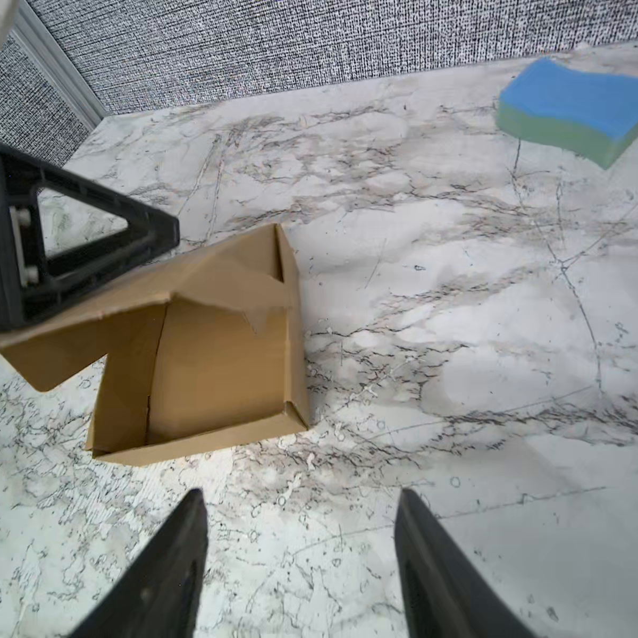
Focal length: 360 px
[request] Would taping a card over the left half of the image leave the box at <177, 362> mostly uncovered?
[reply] No.
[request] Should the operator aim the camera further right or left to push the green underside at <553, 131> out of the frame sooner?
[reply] Left.
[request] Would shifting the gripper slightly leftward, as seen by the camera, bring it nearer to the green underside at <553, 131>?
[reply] No.
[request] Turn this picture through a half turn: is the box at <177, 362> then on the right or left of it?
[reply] Right.
